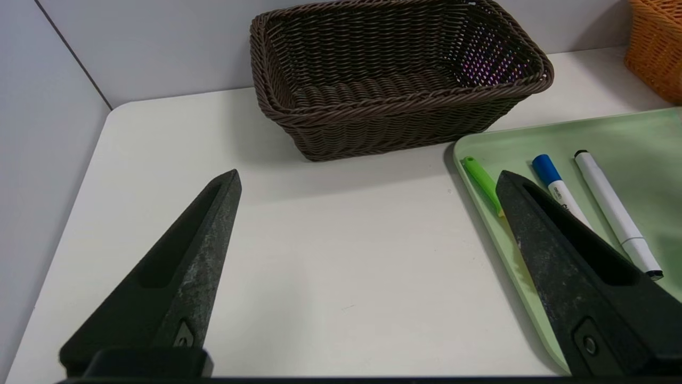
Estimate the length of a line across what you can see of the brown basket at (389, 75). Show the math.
Actual size ≈ 29.4 cm
Opposite edges: (256, 90), (542, 53)
Apparent size = √((542 - 256)² + (90 - 53)²) = 288 px
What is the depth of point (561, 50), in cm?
53.3
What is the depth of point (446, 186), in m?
0.376
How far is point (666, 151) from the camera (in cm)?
38.9
